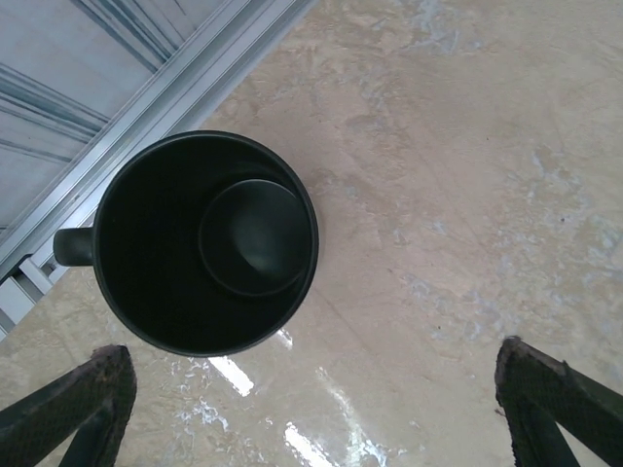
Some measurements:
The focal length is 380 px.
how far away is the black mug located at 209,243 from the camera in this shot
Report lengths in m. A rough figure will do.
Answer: Its depth is about 0.23 m.
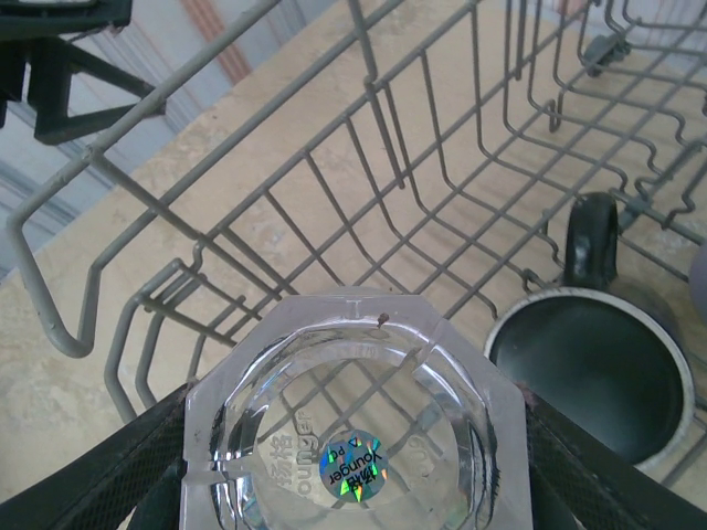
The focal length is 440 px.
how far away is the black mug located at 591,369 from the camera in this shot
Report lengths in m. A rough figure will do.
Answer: Its depth is about 0.18 m.
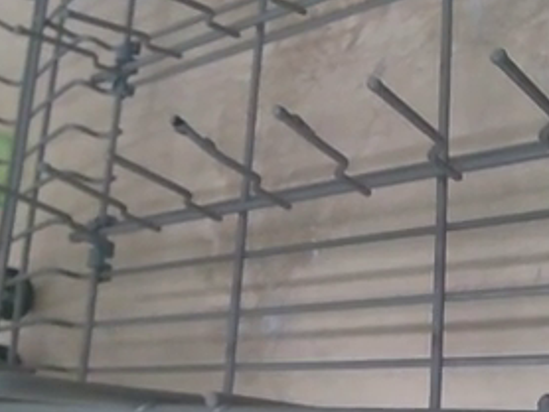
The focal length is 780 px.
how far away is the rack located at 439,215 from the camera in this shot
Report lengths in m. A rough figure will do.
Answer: Its depth is about 0.32 m.
